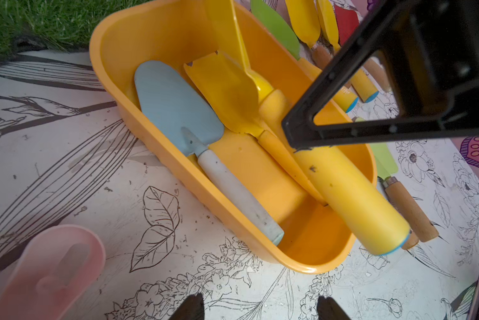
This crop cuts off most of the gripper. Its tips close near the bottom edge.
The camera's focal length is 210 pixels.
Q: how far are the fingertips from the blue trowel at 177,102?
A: 176 mm
